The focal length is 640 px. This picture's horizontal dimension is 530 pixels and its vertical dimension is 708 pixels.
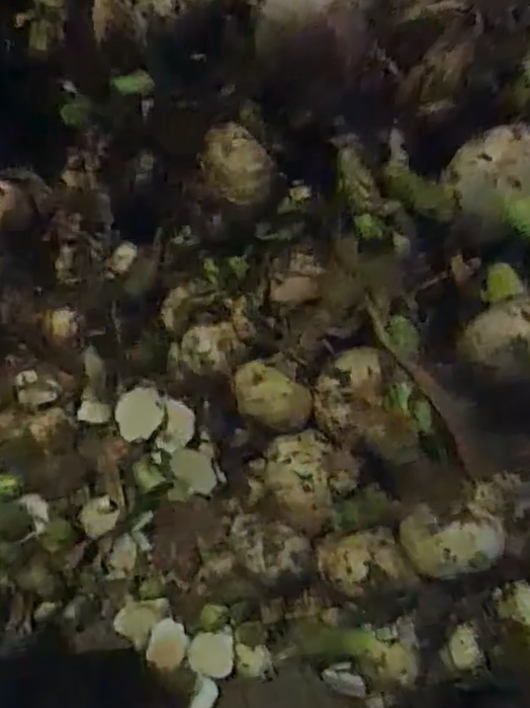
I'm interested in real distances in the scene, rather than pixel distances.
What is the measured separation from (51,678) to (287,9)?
0.41 m

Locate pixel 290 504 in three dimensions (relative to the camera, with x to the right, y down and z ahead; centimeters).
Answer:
(1.5, 8.5, 35.8)

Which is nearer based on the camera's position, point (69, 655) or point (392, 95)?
point (392, 95)

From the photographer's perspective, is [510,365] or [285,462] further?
[285,462]

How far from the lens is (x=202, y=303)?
0.42 m

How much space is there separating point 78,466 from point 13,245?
169mm

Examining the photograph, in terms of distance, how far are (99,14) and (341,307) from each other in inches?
8.05

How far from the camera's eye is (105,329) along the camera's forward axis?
1.569 feet

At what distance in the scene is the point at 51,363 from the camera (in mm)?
486

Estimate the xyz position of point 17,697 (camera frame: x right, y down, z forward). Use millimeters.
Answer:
(-159, 220, 400)

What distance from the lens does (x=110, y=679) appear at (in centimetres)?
41.2

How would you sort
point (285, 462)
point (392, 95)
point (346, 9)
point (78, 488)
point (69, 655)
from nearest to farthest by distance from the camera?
point (346, 9)
point (392, 95)
point (285, 462)
point (69, 655)
point (78, 488)

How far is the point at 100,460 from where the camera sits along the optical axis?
1.547 ft

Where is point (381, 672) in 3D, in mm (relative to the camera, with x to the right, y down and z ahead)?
(72, 196, 390)

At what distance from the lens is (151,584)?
1.414ft

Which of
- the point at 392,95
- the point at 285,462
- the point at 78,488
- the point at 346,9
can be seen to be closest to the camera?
the point at 346,9

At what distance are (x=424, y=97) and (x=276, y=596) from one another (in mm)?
298

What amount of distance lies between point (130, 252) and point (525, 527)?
0.31m

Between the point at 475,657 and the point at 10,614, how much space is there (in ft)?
0.99

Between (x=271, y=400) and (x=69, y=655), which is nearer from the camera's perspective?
(x=271, y=400)

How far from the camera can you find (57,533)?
0.44 metres

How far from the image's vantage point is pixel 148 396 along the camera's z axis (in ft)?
1.55

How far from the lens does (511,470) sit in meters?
0.35
